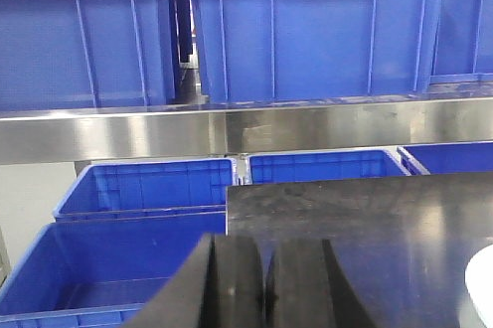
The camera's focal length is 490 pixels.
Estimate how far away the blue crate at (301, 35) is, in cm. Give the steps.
True span ≈ 32.0 cm
Edge pixels: (197, 40), (435, 30)
Apparent span = √((435 - 197)² + (40 - 30)²) = 238 px
Depth = focal length · true span / apparent span = 490 · 32.0 / 238 = 65.9 cm
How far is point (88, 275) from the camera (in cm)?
115.8
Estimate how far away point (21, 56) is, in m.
0.625
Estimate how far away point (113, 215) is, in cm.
111.7
